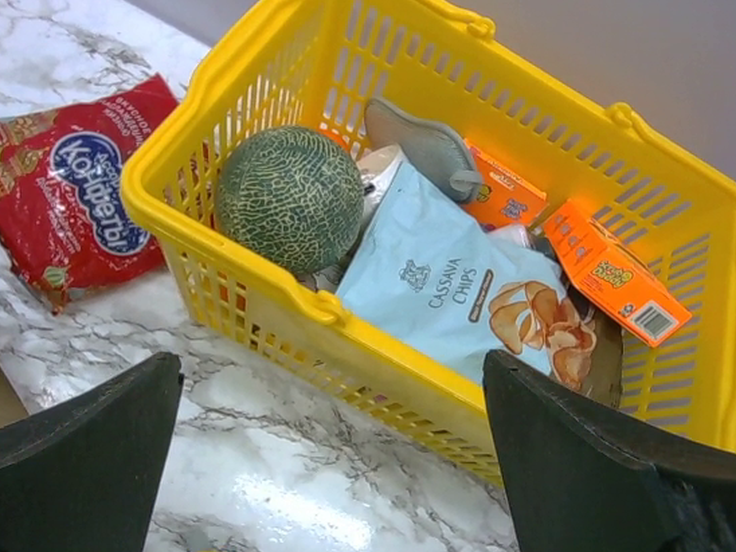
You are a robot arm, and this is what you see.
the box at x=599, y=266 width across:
5.1 cm
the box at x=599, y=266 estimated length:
16.1 cm
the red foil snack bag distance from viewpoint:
48.8 cm
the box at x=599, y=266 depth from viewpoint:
44.3 cm
